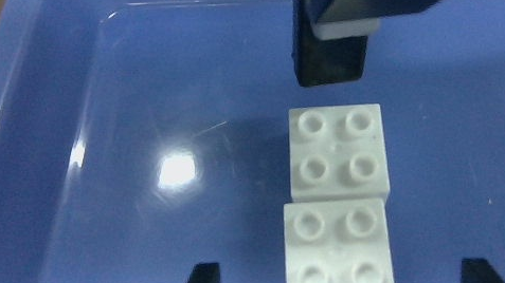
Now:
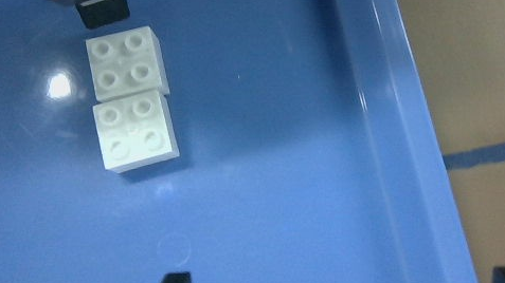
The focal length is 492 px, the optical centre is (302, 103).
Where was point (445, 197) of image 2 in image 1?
out of view
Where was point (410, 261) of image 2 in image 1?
out of view
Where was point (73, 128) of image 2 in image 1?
[238, 231]
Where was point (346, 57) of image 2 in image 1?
out of view
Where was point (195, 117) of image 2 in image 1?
[419, 254]
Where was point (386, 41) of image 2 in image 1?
out of view
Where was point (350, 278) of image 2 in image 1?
out of view
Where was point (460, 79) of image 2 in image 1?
out of view
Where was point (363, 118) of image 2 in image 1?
out of view
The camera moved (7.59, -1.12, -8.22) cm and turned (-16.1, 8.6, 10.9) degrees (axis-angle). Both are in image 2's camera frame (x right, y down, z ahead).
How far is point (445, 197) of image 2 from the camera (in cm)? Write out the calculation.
In image 1: out of view, so can't triangulate
Estimated depth ≈ 23.0 cm
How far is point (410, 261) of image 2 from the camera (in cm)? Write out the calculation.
In image 1: out of view, so can't triangulate
Estimated depth ≈ 24.8 cm
